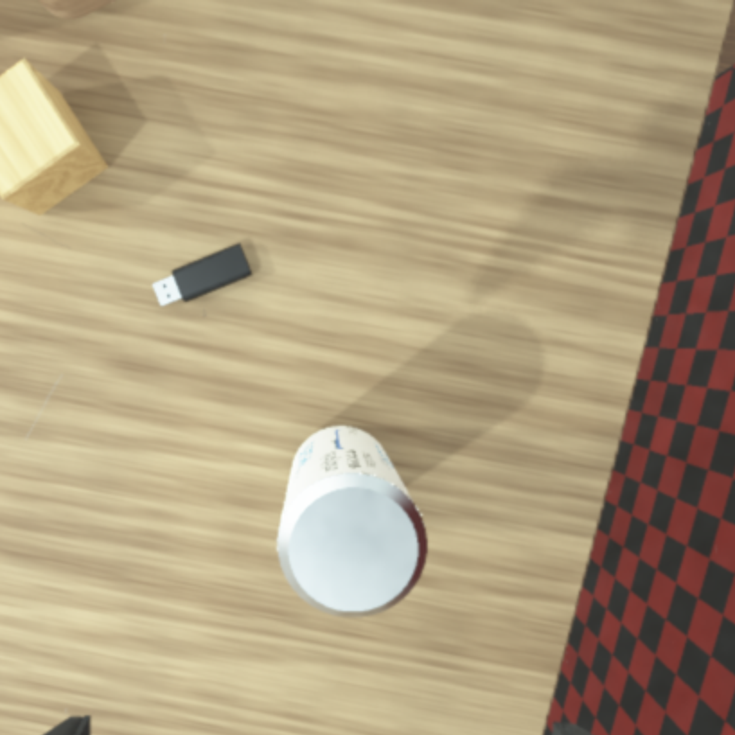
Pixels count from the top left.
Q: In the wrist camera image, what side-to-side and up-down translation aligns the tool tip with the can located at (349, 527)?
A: Right by 1.4 centimetres; up by 2.1 centimetres
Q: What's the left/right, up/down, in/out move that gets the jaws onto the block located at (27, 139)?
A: Left by 12.6 centimetres; up by 17.6 centimetres; forward by 18.3 centimetres
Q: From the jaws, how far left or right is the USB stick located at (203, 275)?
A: Left by 5.0 centimetres
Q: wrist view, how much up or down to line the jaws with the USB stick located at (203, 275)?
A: Up by 11.7 centimetres
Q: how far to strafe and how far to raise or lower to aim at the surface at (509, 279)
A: Right by 10.9 centimetres; up by 11.6 centimetres
